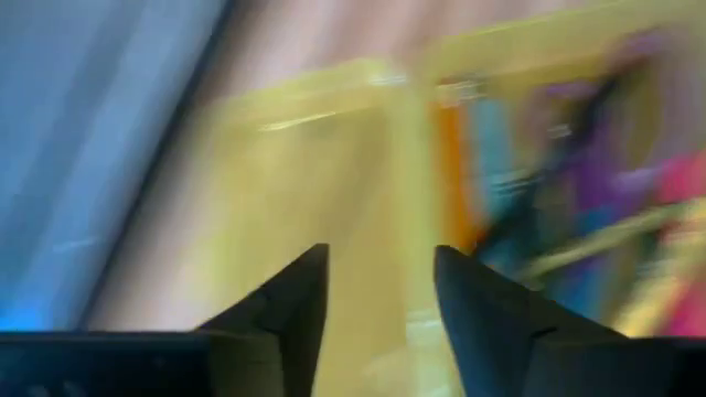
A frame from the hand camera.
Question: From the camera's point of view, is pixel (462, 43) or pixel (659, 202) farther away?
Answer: My answer is pixel (462, 43).

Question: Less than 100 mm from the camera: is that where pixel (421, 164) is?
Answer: no

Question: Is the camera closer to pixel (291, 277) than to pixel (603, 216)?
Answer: yes

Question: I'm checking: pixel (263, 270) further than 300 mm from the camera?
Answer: no

